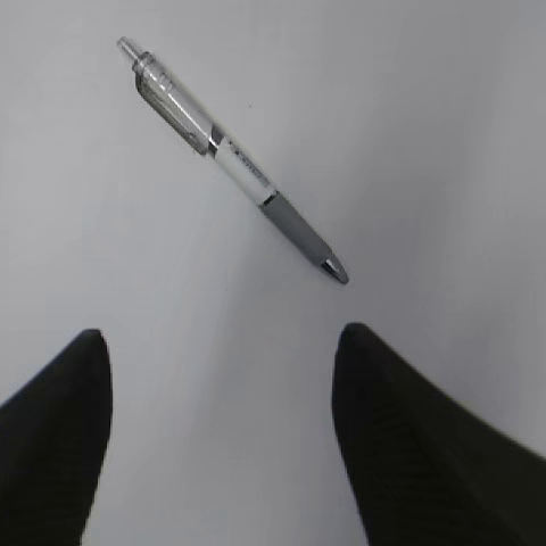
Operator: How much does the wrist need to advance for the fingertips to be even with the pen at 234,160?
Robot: 0.141 m
